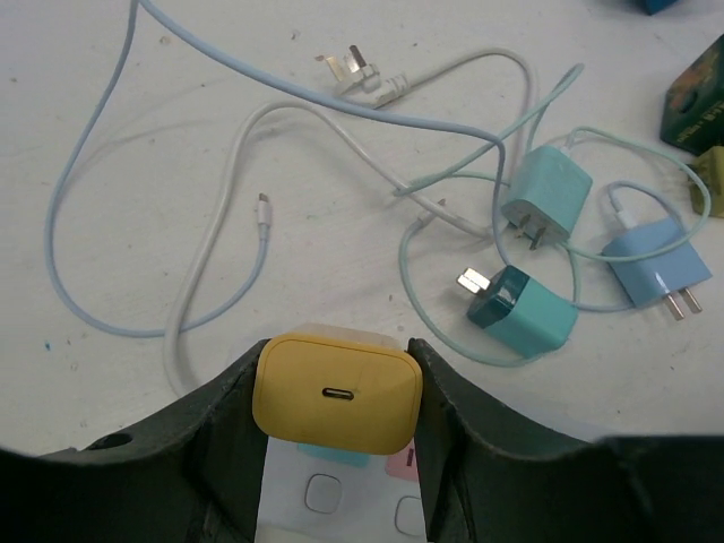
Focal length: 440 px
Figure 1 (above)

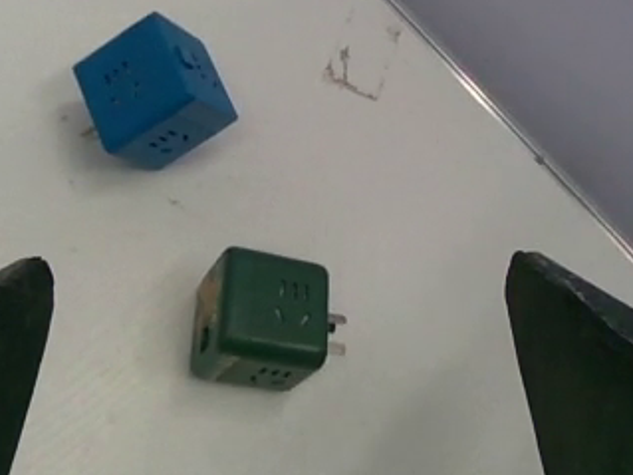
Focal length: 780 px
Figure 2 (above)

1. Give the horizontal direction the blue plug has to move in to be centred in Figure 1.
left
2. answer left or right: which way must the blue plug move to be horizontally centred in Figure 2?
right
